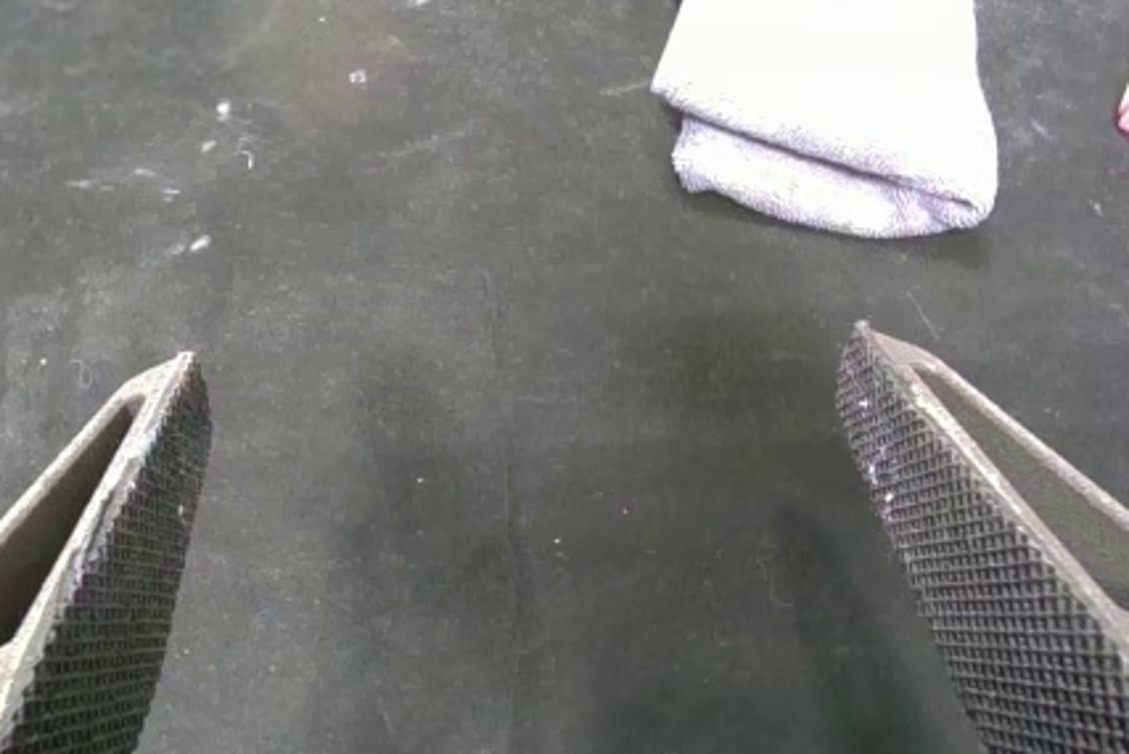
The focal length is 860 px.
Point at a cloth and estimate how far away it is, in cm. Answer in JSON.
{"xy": [820, 83], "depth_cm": 21.1}
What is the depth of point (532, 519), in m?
0.195
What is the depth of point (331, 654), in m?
0.183
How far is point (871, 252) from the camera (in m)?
0.224
